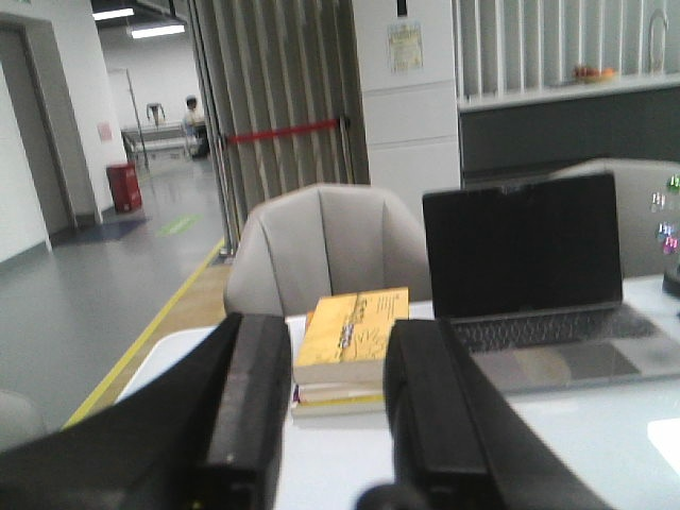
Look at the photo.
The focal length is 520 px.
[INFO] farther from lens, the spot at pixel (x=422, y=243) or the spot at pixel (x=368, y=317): spot at pixel (x=422, y=243)
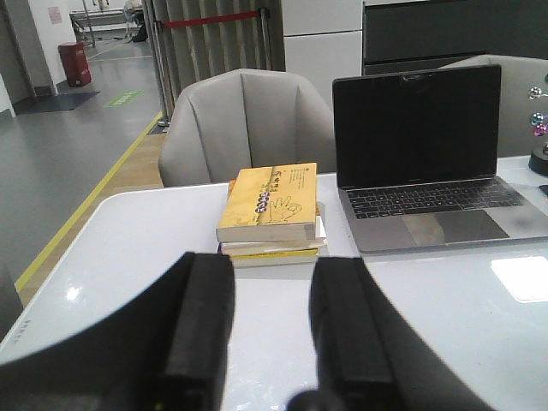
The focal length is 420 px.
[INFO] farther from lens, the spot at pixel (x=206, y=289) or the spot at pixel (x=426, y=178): spot at pixel (x=426, y=178)
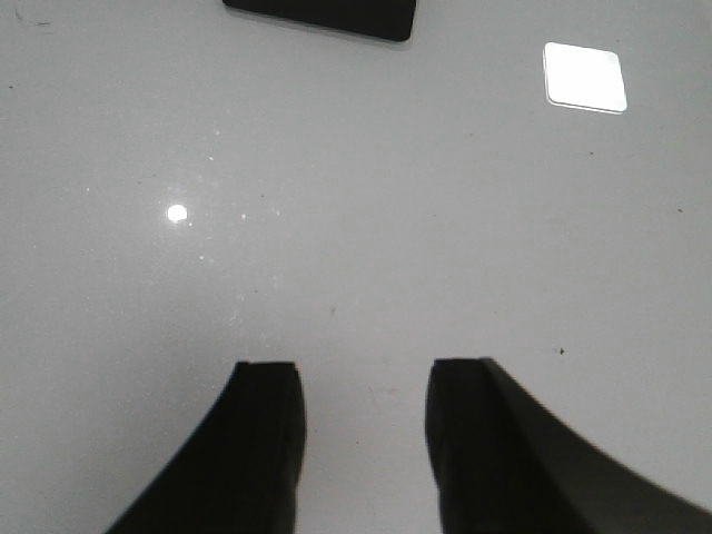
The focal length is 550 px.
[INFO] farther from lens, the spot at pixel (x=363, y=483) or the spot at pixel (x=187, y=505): spot at pixel (x=363, y=483)
